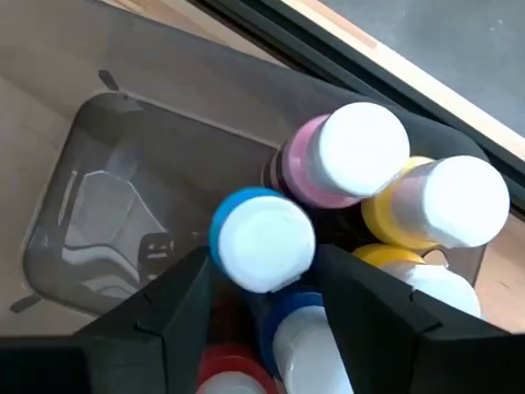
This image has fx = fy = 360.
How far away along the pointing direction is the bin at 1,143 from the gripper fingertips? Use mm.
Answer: About 100 millimeters.
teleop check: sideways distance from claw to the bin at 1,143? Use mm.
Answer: Left: 144 millimeters.
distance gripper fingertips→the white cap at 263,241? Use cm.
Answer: About 1.3 centimeters.
